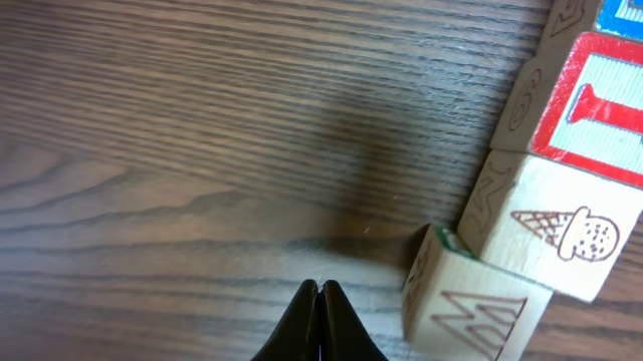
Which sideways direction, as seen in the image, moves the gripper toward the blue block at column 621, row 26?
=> right
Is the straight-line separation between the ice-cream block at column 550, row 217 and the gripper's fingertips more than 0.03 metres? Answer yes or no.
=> yes
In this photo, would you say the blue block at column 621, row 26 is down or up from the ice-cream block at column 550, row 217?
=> up
